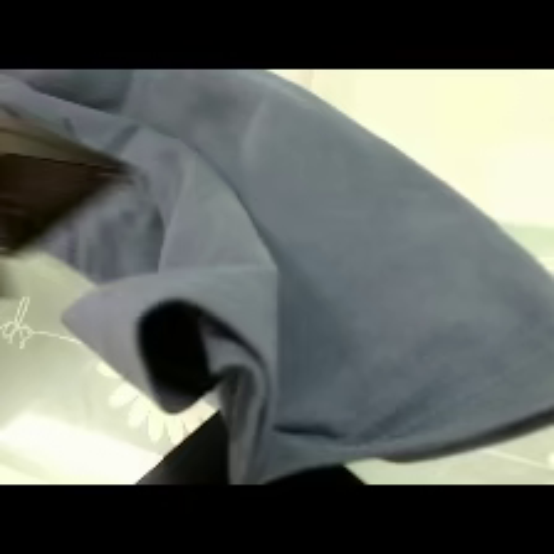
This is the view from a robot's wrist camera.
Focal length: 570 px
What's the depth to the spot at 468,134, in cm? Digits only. 31.6
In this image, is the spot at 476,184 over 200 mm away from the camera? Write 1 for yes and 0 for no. 1
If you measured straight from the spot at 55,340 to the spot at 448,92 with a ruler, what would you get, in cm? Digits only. 34.3
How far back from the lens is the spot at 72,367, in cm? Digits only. 46.9
